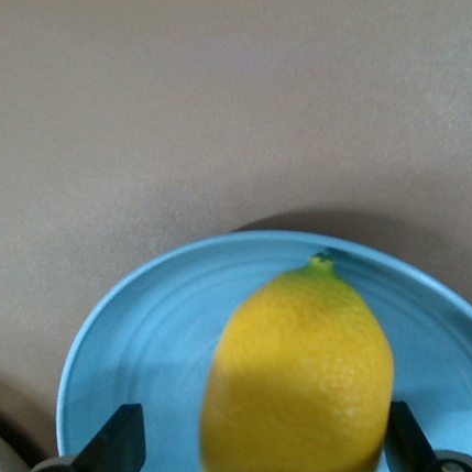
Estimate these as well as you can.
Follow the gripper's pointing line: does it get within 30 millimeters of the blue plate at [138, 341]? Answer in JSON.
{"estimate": false}
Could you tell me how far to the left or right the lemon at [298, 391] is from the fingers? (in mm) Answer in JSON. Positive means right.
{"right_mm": 12}
